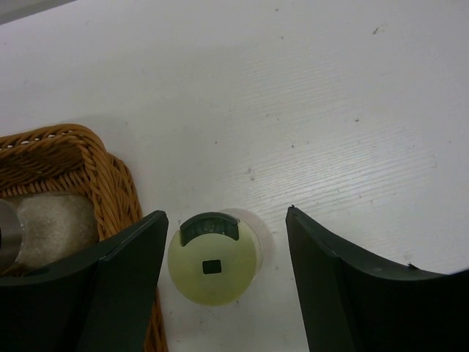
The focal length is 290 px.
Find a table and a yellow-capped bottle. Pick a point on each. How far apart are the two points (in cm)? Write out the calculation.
Table: pixel (352, 110), depth ≈ 25.6 cm
Yellow-capped bottle: pixel (214, 266), depth ≈ 14.5 cm
Offset in the image plane ≈ 15.6 cm
Depth offset = 25.6 − 14.5 = 11.1 cm
Total distance = √(offset in the image plane² + depth offset²) = √(15.6² + 11.1²) = 19.1 cm
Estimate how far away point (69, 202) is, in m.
0.229
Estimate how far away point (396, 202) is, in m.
0.239
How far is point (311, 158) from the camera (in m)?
0.254
